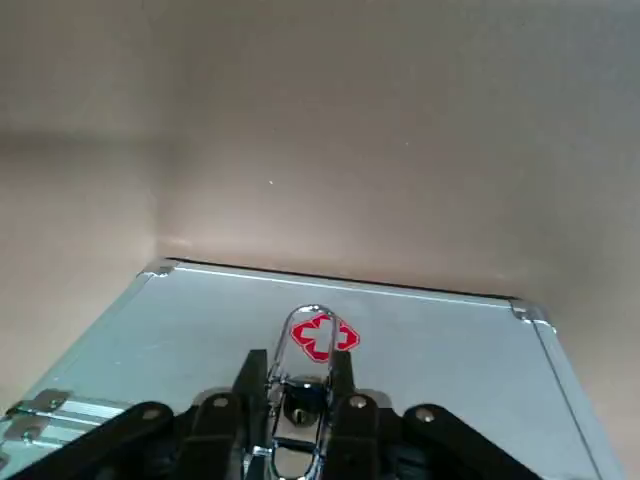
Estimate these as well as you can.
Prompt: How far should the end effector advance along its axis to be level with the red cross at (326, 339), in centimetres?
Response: 3.7 cm

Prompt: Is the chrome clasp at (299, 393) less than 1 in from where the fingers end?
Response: yes

